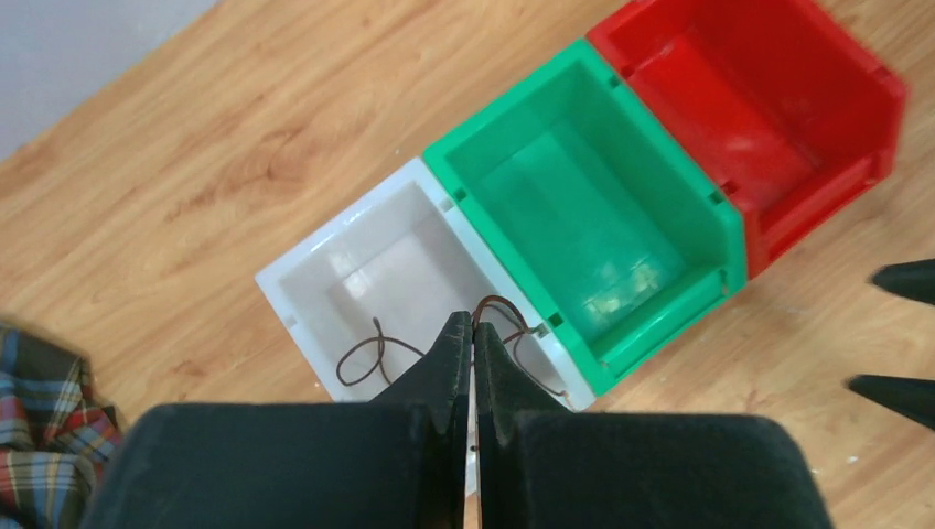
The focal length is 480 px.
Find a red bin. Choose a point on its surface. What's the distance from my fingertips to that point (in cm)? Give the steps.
Where the fingertips would meet: at (473, 328), depth ≈ 14.9 cm
Red bin: at (771, 94), depth ≈ 33.1 cm
Forward = object depth - fingertip depth = 33.1 - 14.9 = 18.2 cm
Right of the fingertips ≈ 20.8 cm
Down from the fingertips ≈ -14.2 cm
Straight-line distance = √(forward² + right² + down²) = √(18.2² + 20.8² + (-14.2)²) = 31.1 cm
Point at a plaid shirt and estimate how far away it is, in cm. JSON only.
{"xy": [60, 435], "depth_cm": 32.3}
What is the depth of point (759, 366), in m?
0.323
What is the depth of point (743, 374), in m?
0.323
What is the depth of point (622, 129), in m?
0.291
